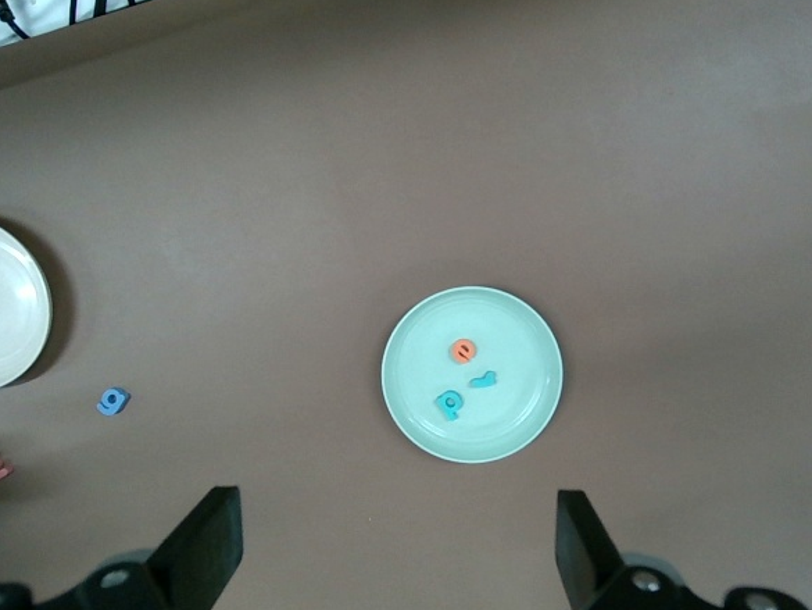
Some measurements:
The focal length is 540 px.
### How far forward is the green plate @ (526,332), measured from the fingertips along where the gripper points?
Around 43.3 cm.

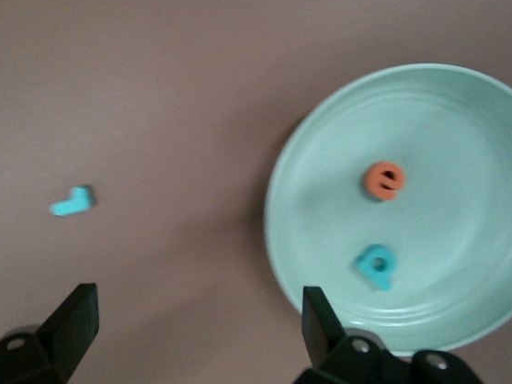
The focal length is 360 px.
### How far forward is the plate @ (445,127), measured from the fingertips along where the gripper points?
Around 8.7 cm.

